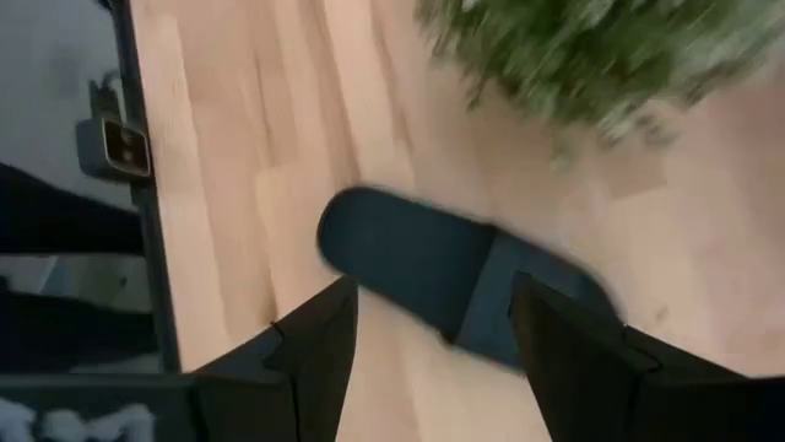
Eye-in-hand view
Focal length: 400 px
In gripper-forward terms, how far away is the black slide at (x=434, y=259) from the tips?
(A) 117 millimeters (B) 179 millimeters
(B)

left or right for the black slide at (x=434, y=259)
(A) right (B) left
(A)

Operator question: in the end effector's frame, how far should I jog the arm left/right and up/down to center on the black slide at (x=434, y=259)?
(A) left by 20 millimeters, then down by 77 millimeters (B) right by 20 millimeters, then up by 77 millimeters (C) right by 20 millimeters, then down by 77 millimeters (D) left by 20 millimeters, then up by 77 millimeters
(C)

